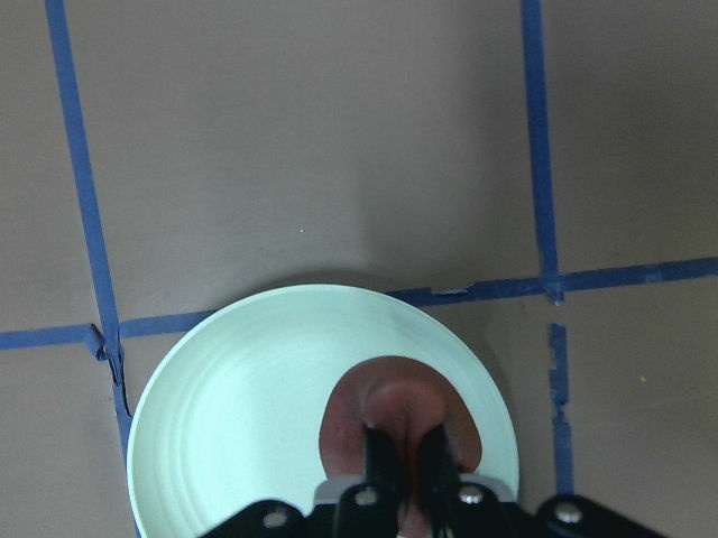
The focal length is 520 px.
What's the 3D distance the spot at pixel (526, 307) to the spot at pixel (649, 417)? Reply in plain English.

~9.0 cm

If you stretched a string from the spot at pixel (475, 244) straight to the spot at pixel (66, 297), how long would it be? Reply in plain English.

They're about 22.4 cm apart.

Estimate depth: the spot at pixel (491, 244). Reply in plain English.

Around 27.3 cm.

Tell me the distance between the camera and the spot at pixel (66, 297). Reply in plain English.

Close to 28.6 cm.

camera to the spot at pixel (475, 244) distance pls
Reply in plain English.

The camera is 27.4 cm from the spot at pixel (475, 244).

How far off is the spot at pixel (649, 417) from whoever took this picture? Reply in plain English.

Estimated at 28.0 cm.

